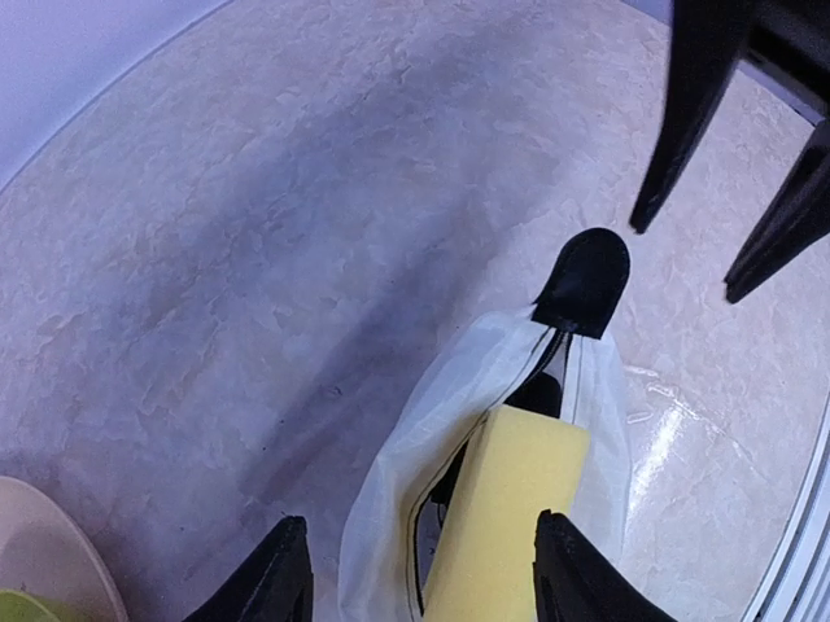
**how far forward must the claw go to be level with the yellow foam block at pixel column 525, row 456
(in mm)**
36 millimeters

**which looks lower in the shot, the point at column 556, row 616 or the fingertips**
The point at column 556, row 616

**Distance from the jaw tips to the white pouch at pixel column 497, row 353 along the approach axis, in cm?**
6.7 centimeters

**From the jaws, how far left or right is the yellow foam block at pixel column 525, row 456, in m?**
Right by 0.032 meters

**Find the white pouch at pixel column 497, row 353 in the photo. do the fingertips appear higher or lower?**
Lower

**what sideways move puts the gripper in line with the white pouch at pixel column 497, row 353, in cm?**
Right by 2.6 centimeters

